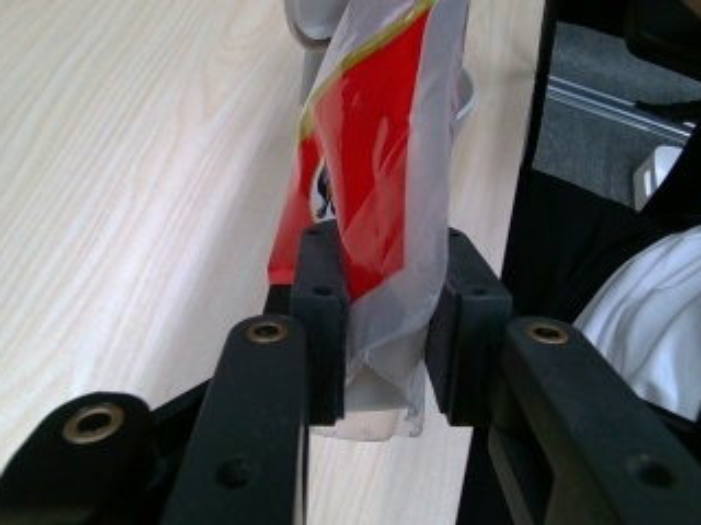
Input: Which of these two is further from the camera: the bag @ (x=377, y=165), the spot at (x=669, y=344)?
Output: spot at (x=669, y=344)
